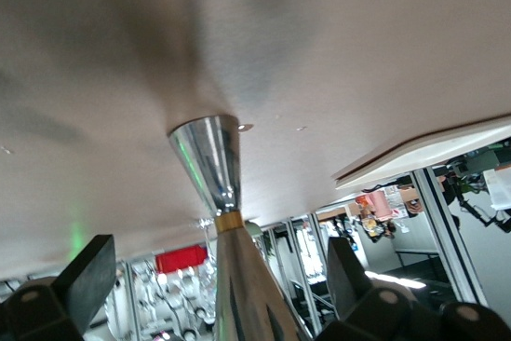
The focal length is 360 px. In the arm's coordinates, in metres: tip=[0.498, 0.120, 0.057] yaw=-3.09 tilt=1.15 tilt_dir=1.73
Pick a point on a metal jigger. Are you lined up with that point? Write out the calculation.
Metal jigger: at (254, 312)
Spot straight below the gripper: (221, 258)
Gap right in the picture ≈ 0.008 m
Gap up in the picture ≈ 0.002 m
Picture right, in the arm's axes = (cos(yaw), sin(yaw)) = (cos(-3.09), sin(-3.09)) = (-0.999, -0.052)
Picture up, in the arm's axes = (-sin(yaw), cos(yaw)) = (0.052, -0.999)
Move = gap right · picture right + gap up · picture up = 0.008 · (-0.999, -0.052) + 0.002 · (0.052, -0.999) = (-0.008, -0.002) m
Goal = tip + move = (0.498, 0.120) + (-0.008, -0.002) = (0.490, 0.118) m
Distance to move = √((-0.008)² + (-0.002)²) = 0.008 m
Lined up (within 0.02 m)? 0.008 < 0.02, so yes
